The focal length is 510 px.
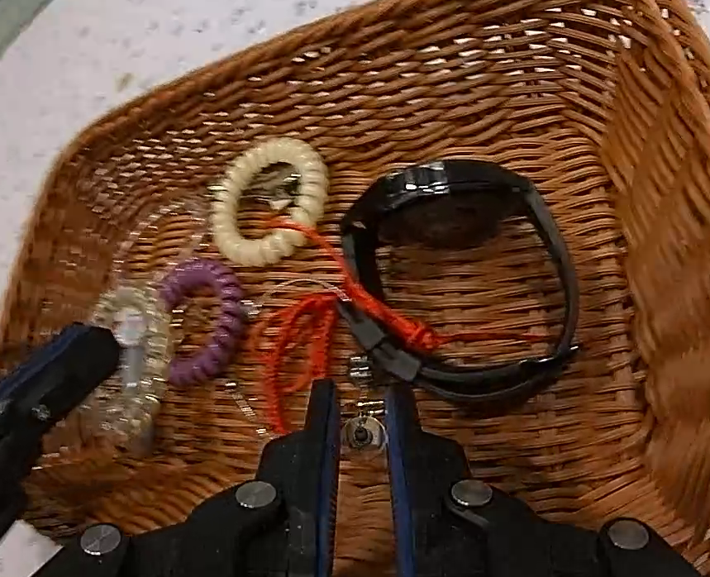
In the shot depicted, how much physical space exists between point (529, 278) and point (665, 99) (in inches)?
2.66

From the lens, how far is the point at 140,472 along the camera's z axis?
0.18m

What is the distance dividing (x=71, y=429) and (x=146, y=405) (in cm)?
3.9

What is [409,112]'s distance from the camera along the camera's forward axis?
180 mm

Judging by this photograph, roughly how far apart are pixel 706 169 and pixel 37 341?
265 millimetres

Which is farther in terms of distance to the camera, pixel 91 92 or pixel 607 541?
pixel 91 92

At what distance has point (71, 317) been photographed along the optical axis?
22.4 centimetres

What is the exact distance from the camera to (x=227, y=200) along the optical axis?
20.2cm

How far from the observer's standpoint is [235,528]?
7.2 cm

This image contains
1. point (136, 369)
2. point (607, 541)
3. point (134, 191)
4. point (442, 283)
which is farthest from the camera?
point (134, 191)

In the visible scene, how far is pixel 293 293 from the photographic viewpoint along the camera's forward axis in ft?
0.59

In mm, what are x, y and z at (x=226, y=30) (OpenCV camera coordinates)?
(-91, -179, 315)

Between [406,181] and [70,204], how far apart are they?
0.638 feet

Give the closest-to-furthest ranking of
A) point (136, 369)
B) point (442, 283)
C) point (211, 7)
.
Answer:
point (442, 283)
point (136, 369)
point (211, 7)

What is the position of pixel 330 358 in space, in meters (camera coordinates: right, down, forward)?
(-0.008, 0.023, 0.163)

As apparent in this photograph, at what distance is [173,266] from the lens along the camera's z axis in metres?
0.22

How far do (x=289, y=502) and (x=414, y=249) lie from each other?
10.3 centimetres

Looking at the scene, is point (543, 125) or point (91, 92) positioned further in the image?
point (91, 92)

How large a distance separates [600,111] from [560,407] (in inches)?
3.89

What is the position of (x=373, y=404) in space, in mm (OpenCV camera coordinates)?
(6, 36, 155)

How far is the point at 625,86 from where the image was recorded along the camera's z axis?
5.25 inches

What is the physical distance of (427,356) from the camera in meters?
0.13

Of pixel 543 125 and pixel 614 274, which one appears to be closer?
pixel 614 274
